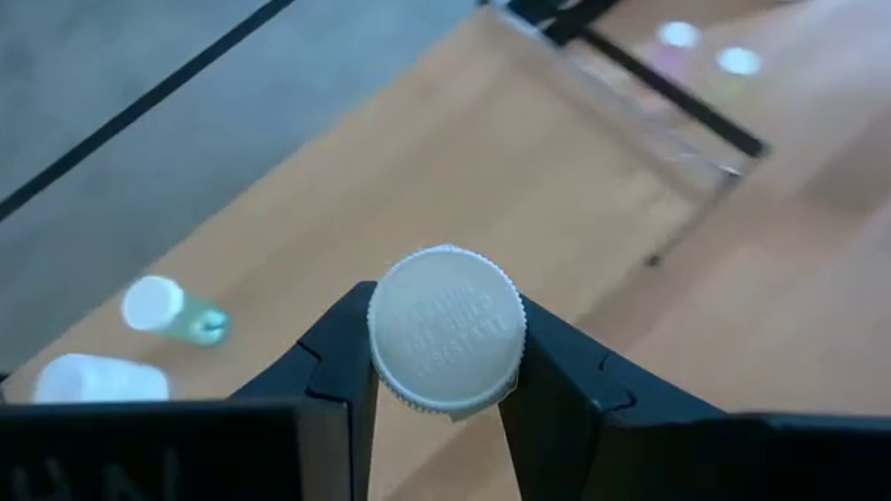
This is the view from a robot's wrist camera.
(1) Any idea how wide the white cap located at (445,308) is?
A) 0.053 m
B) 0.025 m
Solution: B
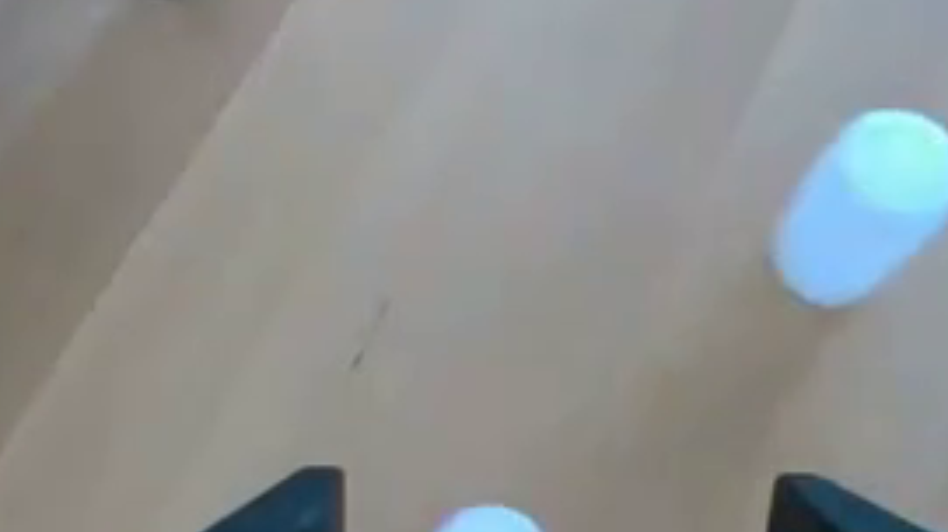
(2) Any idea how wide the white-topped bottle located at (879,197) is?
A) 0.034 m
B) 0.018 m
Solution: A
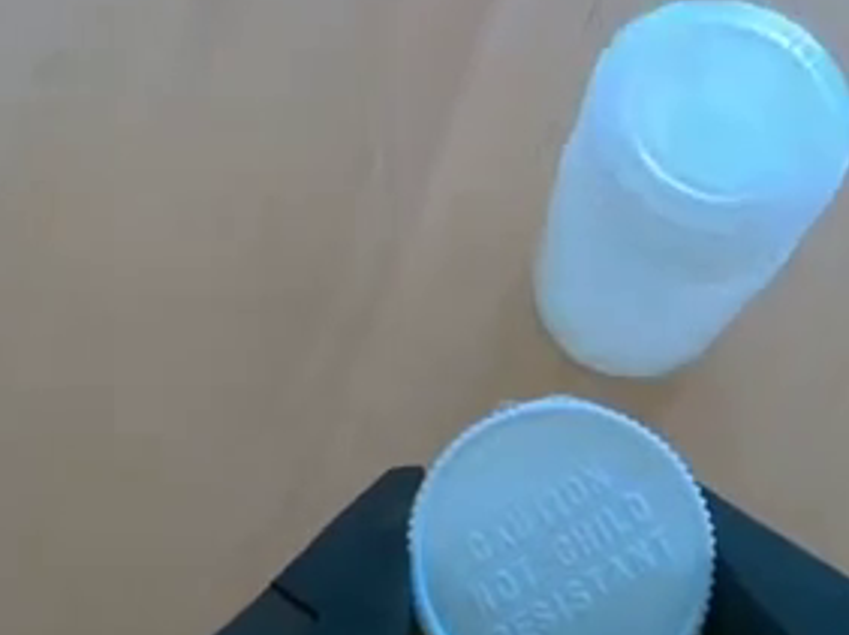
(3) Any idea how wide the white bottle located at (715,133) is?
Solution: 0.030 m.
